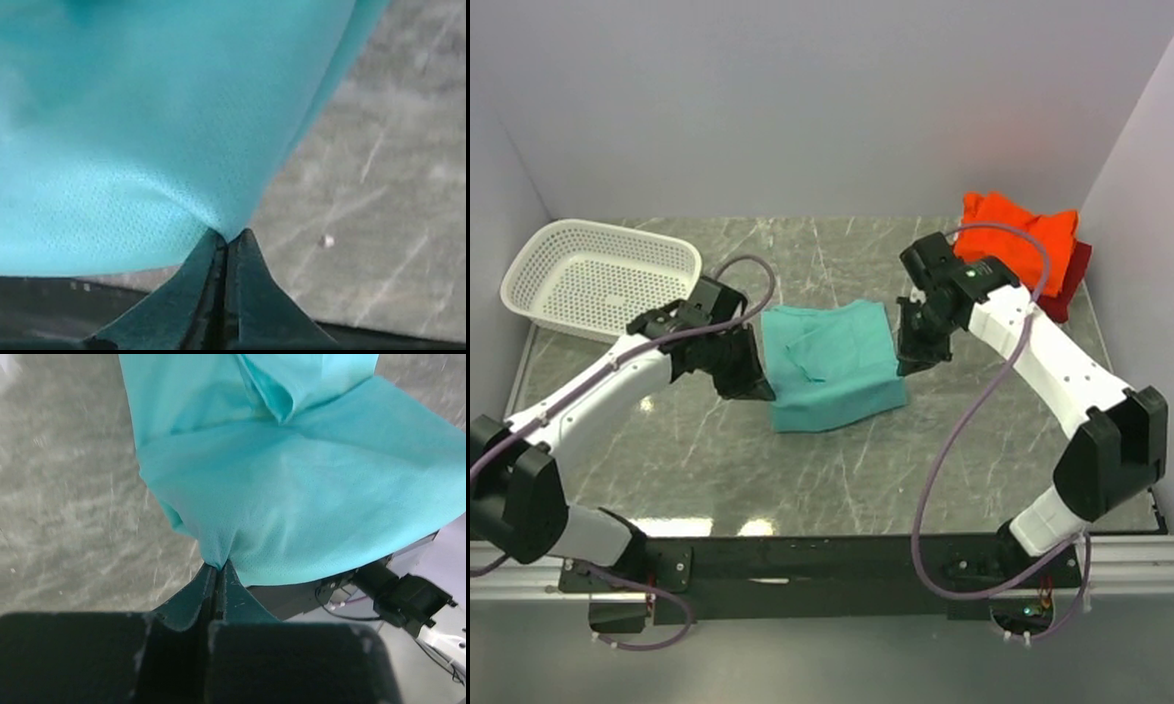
How much farther off is the spot at pixel [276, 244] than the spot at pixel [360, 161]? Give it in centimeters.
=> 5.2 cm
distance from camera to the spot at pixel [103, 201]? Give it in centimeters.
=> 15.8 cm
In this picture, how far from the camera is the spot at pixel [452, 140]? Give it in centimeters.
=> 28.5 cm
